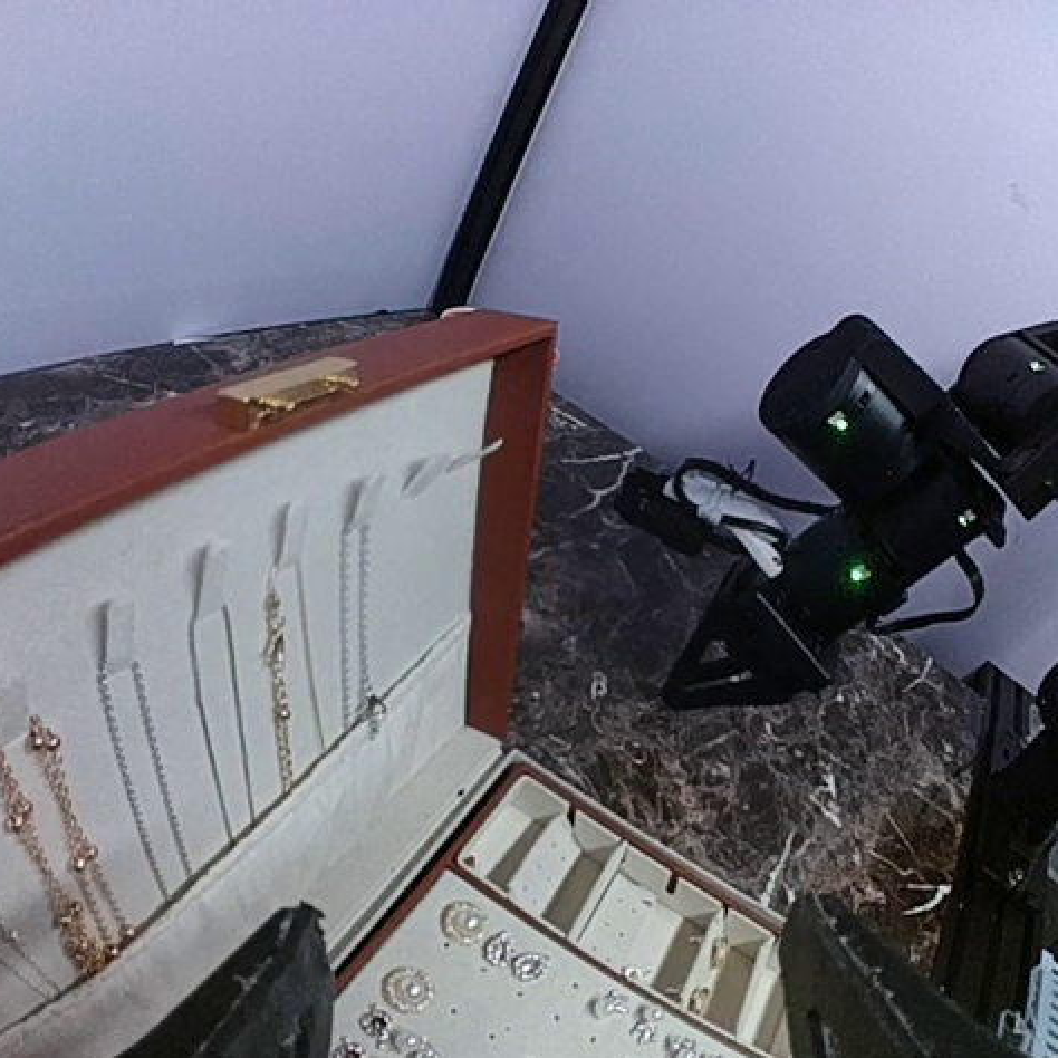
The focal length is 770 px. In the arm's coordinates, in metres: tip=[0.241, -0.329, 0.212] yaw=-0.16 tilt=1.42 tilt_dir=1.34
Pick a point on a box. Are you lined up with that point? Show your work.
Box: pixel (181, 659)
Spot straight below the gripper: below the image
Offset right in the image ≈ -0.071 m
Offset up in the image ≈ 0.063 m
Image right, in the arm's axes = (cos(yaw), sin(yaw)) = (cos(-0.16), sin(-0.16)) = (0.987, -0.159)
Image up, in the arm's axes = (-sin(yaw), cos(yaw)) = (0.159, 0.987)
Move = offset right × image right + offset up × image up = -0.071 × (0.987, -0.159) + 0.063 × (0.159, 0.987) = (-0.060, 0.073) m
New position = tip + move = (0.241, -0.329) + (-0.060, 0.073) = (0.181, -0.256) m
Distance to move = √((-0.060)² + 0.073²) = 0.094 m
Lined up (within 0.02 m)? 0.094 ≥ 0.02, so no
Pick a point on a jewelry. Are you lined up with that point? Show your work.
Jewelry: pixel (463, 920)
Spot straight below the gripper: below the image
Offset right in the image ≈ 0.023 m
Offset up in the image ≈ 0.078 m
Image right, in the arm's axes = (cos(yaw), sin(yaw)) = (cos(-0.16), sin(-0.16)) = (0.987, -0.159)
Image up, in the arm's axes = (-sin(yaw), cos(yaw)) = (0.159, 0.987)
Move = offset right × image right + offset up × image up = 0.023 × (0.987, -0.159) + 0.078 × (0.159, 0.987) = (0.035, 0.073) m
New position = tip + move = (0.241, -0.329) + (0.035, 0.073) = (0.276, -0.256) m
Distance to move = √(0.035² + 0.073²) = 0.081 m
Lined up (within 0.02 m)? 0.081 ≥ 0.02, so no
